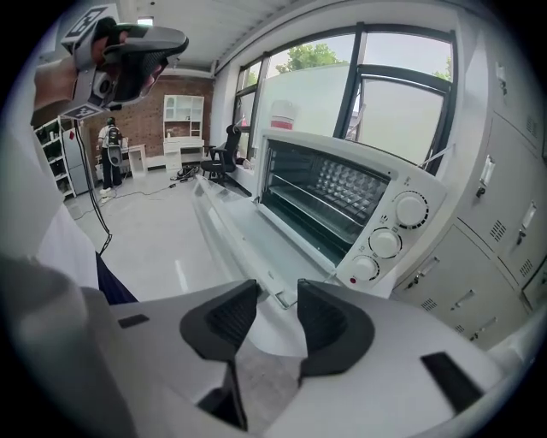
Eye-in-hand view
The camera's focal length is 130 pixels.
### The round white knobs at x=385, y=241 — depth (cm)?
15.9 cm.

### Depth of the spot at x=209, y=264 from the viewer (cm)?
102.0 cm.

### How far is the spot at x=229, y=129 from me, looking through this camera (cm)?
189.9 cm.

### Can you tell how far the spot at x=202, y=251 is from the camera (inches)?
43.7 in.

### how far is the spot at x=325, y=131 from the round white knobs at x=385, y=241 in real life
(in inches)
60.5 in.

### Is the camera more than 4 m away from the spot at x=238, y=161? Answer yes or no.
No.

